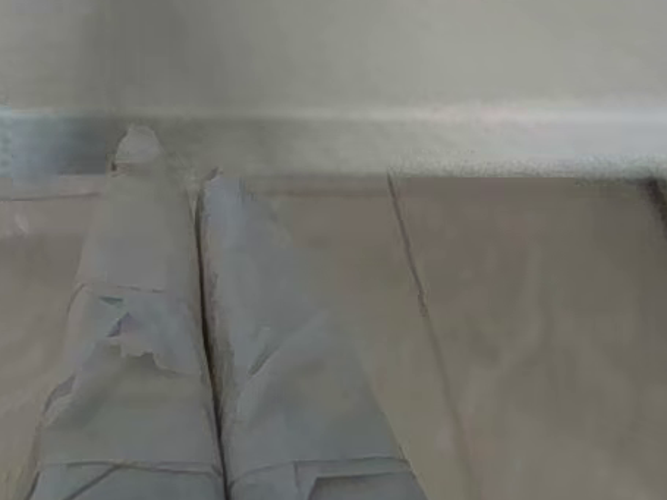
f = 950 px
Q1. From where the camera sits, does point (550, 18) lie nearer than point (251, 106)? Return a boolean.
A1. false

Q2. Find the distance between point (157, 84) and the camera. Answer in centimetres. Tell me briefly.
A2. Point (157, 84) appears at a camera distance of 38.2 centimetres.

Q3. Could you estimate how far point (189, 16) is from the camera in centimetres? Tell me briefly.
A3. The distance between the lens and point (189, 16) is 40.7 centimetres.

Q4. Could you estimate how far point (266, 6) is from the camera in centimetres? Tell me briefly.
A4. Point (266, 6) is at a depth of 42.2 centimetres.

Q5. Estimate the real-world distance between point (266, 6) and point (189, 16). Answer in centimetres. Tell me briefly.
A5. Point (189, 16) lies at a distance from point (266, 6) of about 3.5 centimetres.

Q6. Quick sanity check: point (106, 28) more than 20 centimetres out from the camera? Return a boolean.
A6. true

Q7. How far from the camera would you say point (556, 9) is in centimetres? Tell me briefly.
A7. Point (556, 9) lies at roughly 46.1 centimetres from the camera.

